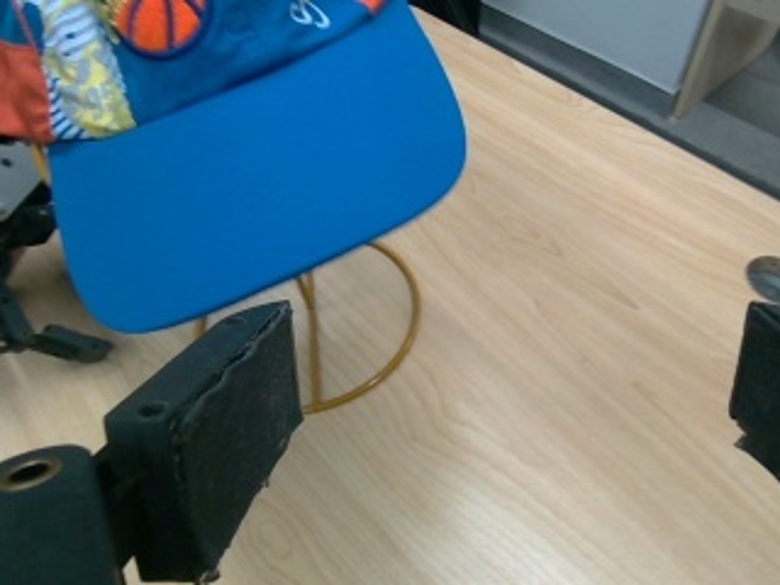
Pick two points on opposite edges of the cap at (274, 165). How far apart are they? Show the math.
Physical span ≈ 15.0 cm
Edges: (52, 165), (461, 165)
Span in the image = 461 - 52 = 409 px
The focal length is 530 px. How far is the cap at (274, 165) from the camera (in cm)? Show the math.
Distance = focal length · physical span / span in the image = 530 · 15.0 / 409 = 19.4 cm
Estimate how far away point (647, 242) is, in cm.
42.9
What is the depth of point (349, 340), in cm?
37.0
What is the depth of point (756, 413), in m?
0.090
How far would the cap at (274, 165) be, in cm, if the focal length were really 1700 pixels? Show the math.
Distance = focal length · physical span / span in the image = 1700 · 15.0 / 409 = 62.3 cm
